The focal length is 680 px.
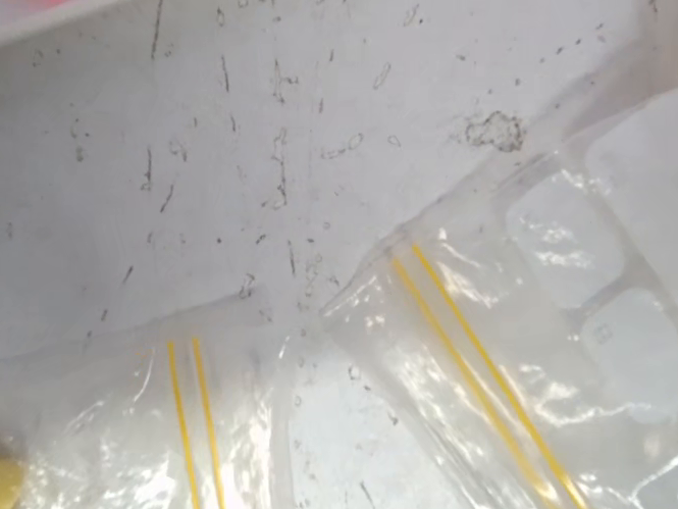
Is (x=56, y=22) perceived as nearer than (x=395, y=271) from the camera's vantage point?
Yes

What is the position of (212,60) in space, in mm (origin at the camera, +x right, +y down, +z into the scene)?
(-29, -41, 150)

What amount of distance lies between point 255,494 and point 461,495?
0.161ft

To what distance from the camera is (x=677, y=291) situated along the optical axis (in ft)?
0.564

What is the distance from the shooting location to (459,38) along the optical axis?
0.163 meters

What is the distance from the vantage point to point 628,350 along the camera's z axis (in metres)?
0.175

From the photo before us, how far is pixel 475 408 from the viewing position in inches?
6.72

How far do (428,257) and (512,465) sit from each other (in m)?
0.051

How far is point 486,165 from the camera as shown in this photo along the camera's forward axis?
6.59 inches

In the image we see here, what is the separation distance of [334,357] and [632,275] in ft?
0.239

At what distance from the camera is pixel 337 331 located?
0.532 ft

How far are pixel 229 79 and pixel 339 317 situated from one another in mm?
57

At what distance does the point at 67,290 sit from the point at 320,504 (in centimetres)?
7.4

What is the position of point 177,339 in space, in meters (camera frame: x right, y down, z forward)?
(-0.037, 0.017, 0.154)

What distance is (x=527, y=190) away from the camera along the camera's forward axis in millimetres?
167

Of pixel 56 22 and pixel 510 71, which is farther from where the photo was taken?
pixel 510 71

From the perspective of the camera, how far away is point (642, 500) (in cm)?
18.3

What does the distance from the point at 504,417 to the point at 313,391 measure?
0.152ft

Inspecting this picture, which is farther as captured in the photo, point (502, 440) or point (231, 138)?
point (502, 440)

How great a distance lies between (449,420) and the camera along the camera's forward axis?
0.557 ft

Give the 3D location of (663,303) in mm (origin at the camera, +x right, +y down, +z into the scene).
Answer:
(75, 10, 173)
